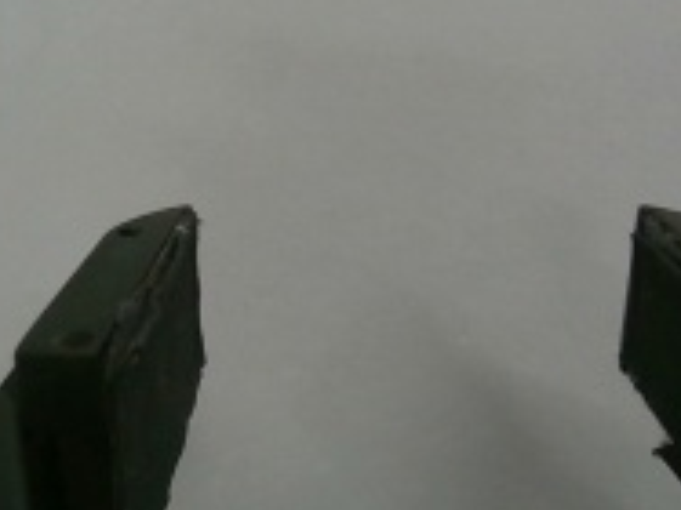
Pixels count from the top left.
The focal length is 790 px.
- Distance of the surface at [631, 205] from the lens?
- 0.148 m.
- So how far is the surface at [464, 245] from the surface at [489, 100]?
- 0.034 m.
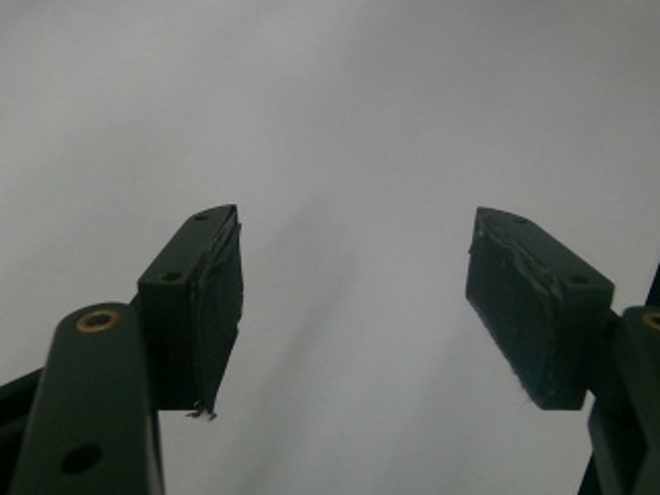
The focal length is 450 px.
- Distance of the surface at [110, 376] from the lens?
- 0.062 m.
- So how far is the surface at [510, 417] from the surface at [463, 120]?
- 0.135 m.
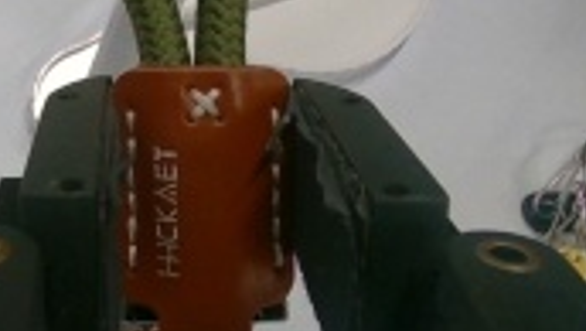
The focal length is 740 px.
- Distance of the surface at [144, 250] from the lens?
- 0.099 m.
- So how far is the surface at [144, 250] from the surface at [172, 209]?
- 0.007 m.
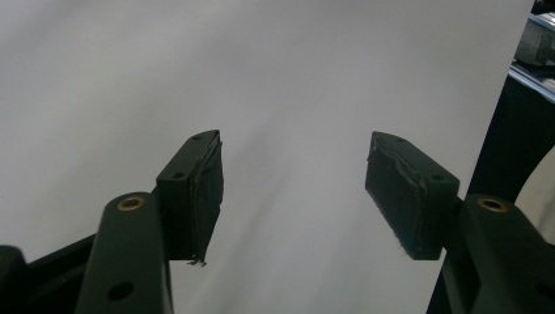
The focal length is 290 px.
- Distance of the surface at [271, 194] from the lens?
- 0.178 m.
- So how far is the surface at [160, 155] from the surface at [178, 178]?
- 0.111 m.
